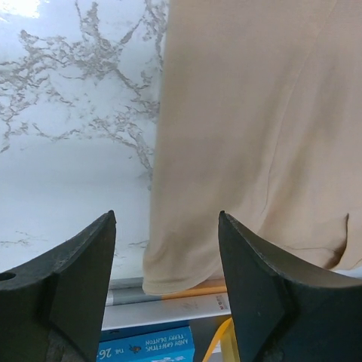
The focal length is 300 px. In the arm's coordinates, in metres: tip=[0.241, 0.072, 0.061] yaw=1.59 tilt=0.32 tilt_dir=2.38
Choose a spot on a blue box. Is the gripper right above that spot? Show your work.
Blue box: pixel (149, 347)
Where the gripper would land: (147, 165)
Error right in the image ≈ -0.013 m
Error up in the image ≈ -0.182 m
Image right, in the arm's axes = (cos(yaw), sin(yaw)) = (cos(1.59), sin(1.59)) = (-0.019, 1.000)
Image up, in the arm's axes = (-sin(yaw), cos(yaw)) = (-1.000, -0.019)
Move = error right × image right + error up × image up = -0.013 × (-0.019, 1.000) + (-0.182) × (-1.000, -0.019) = (0.182, -0.010) m
Target = tip + move = (0.241, 0.072) + (0.182, -0.010) = (0.423, 0.062) m
Distance to move = √(0.182² + (-0.010)²) = 0.182 m
Lined up (within 0.02 m)? 0.182 ≥ 0.02, so no
